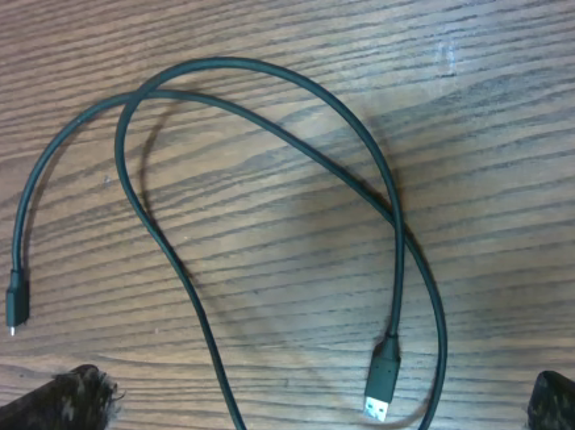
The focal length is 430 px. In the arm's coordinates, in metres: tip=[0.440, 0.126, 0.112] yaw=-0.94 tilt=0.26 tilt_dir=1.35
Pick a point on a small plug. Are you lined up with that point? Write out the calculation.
Small plug: pixel (386, 360)
Going straight down, the gripper lands at: (368, 251)
Offset right in the image ≈ 0.010 m
Offset up in the image ≈ -0.054 m
Image right, in the arm's axes = (cos(yaw), sin(yaw)) = (cos(-0.94), sin(-0.94)) = (0.590, -0.808)
Image up, in the arm's axes = (-sin(yaw), cos(yaw)) = (0.808, 0.590)
Move = offset right × image right + offset up × image up = 0.010 × (0.590, -0.808) + (-0.054) × (0.808, 0.590) = (-0.038, -0.040) m
Target = tip + move = (0.440, 0.126) + (-0.038, -0.040) = (0.402, 0.086) m
Distance to move = √((-0.038)² + (-0.040)²) = 0.055 m
Lined up (within 0.02 m)? 0.055 ≥ 0.02, so no
